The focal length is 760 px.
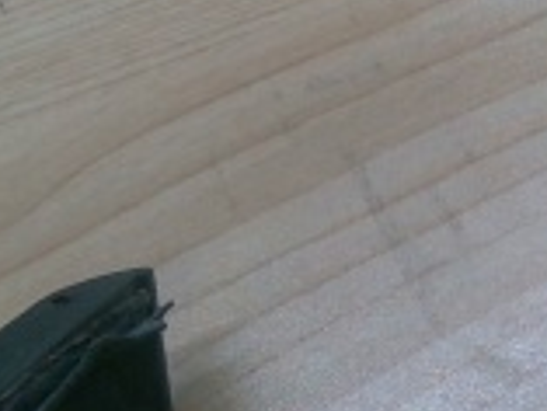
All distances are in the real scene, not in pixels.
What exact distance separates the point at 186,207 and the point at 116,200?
0.036ft

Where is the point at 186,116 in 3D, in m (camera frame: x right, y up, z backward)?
(-0.013, 0.014, -0.128)

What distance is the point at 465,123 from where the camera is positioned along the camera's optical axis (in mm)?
116

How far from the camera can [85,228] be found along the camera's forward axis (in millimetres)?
121

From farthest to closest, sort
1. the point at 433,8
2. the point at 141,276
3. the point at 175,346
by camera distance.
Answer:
the point at 433,8
the point at 175,346
the point at 141,276

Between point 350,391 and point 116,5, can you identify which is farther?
point 116,5

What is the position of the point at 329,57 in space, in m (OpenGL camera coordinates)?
(0.010, 0.024, -0.128)

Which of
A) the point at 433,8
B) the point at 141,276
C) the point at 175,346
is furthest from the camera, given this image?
the point at 433,8

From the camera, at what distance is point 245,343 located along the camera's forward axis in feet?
0.348

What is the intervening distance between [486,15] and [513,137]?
0.025 meters

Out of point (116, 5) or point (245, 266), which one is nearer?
point (245, 266)

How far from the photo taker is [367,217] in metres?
0.112

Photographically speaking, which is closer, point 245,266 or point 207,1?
point 245,266

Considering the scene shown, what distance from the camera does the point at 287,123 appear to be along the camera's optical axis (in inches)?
4.85

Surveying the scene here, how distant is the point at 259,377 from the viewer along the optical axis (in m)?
0.103

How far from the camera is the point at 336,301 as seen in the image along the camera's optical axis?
106 mm

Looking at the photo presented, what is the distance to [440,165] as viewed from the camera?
0.372ft

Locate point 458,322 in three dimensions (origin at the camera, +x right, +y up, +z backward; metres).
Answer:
(0.025, -0.016, -0.100)

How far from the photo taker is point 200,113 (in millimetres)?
128

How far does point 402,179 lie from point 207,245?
0.099ft
